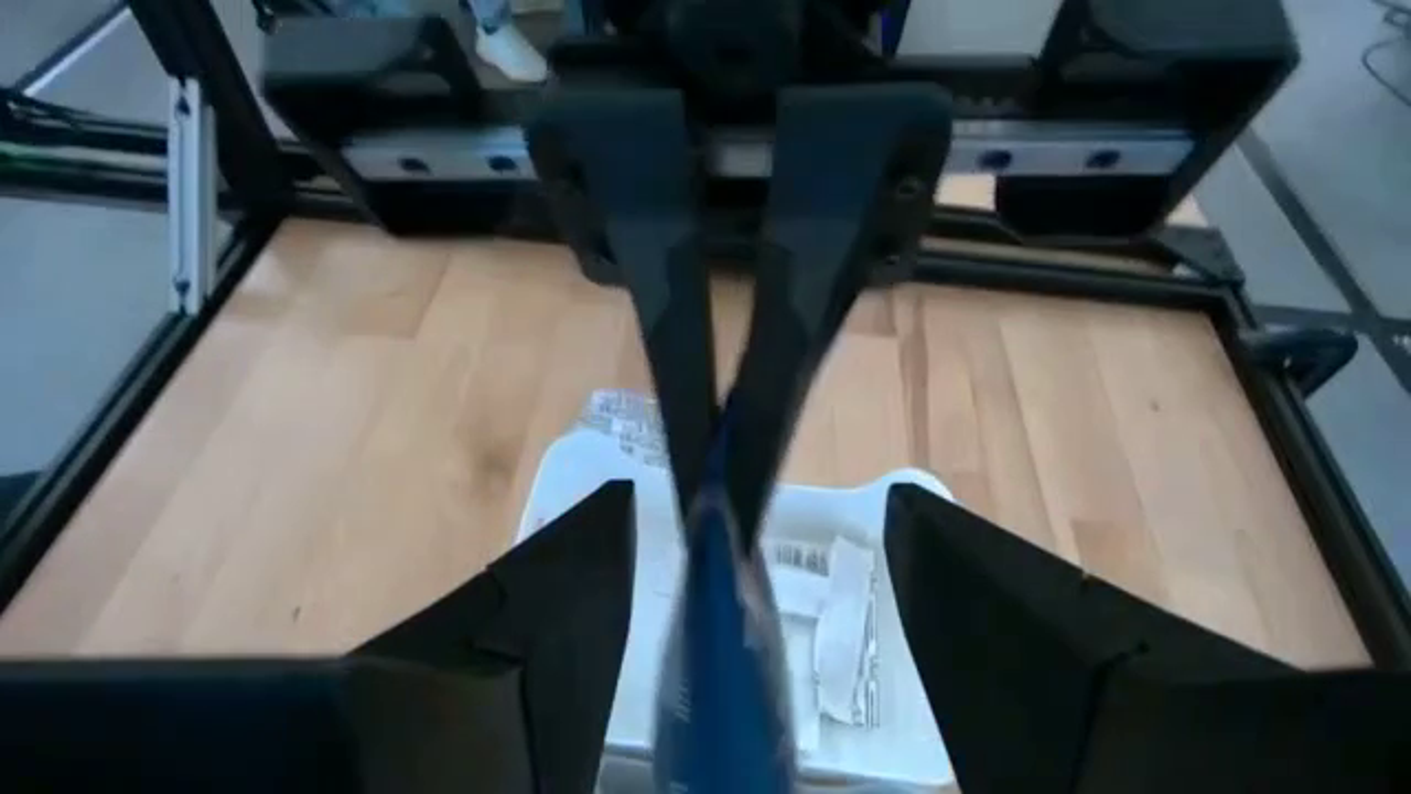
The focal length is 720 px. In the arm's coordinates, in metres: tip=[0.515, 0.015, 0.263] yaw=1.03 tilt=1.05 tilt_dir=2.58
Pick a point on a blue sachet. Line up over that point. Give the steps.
Blue sachet: pixel (717, 629)
Where the gripper would land: (766, 539)
Gap right in the picture ≈ -0.008 m
Gap up in the picture ≈ -0.014 m
Picture right, in the arm's axes = (cos(yaw), sin(yaw)) = (cos(1.03), sin(1.03)) = (0.515, 0.857)
Picture up, in the arm's axes = (-sin(yaw), cos(yaw)) = (-0.857, 0.515)
Move = gap right × picture right + gap up × picture up = -0.008 × (0.515, 0.857) + (-0.014) × (-0.857, 0.515) = (0.008, -0.014) m
Target = tip + move = (0.515, 0.015) + (0.008, -0.014) = (0.523, 0.001) m
Length of the move = √(0.008² + (-0.014)²) = 0.016 m
Lined up already (within 0.02 m)? 0.016 < 0.02, so yes
